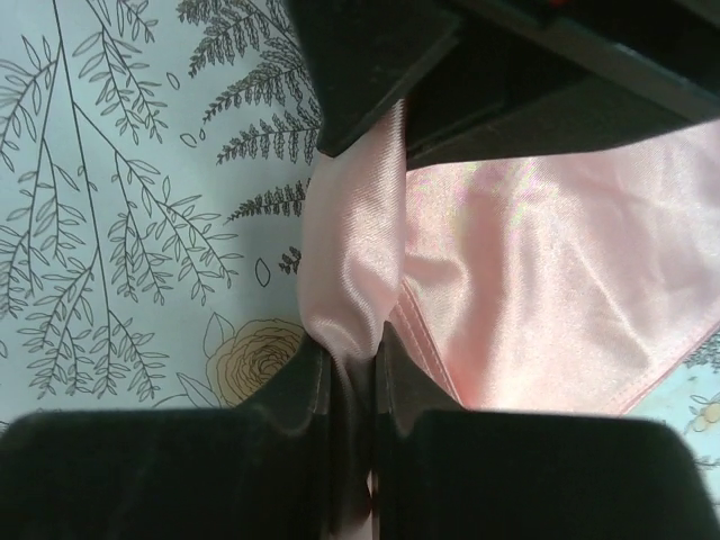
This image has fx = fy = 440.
depth of the salmon-pink satin napkin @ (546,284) ... 6 inches
the salmon-pink satin napkin left/right of gripper ... right
